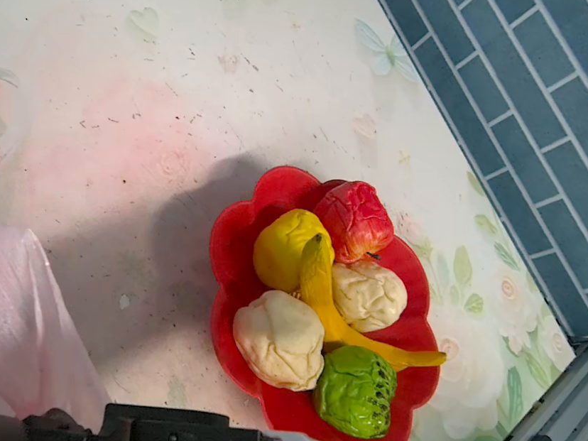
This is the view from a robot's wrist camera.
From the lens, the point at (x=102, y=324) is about 14.3 in away.
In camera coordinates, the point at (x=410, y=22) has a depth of 33.5 in.
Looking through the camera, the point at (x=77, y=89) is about 16.7 in away.
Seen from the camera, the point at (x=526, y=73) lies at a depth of 30.4 in.
